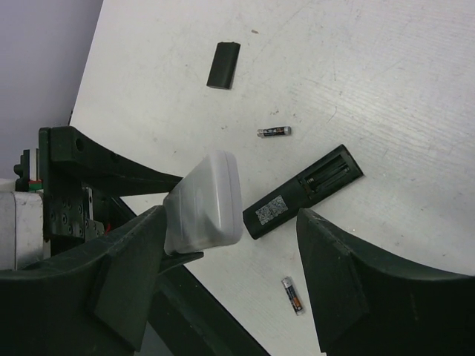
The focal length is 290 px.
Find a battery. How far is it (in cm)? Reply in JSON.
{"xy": [294, 300], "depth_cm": 33.7}
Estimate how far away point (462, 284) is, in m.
0.04
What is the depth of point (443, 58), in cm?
26.3
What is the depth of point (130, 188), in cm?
22.6
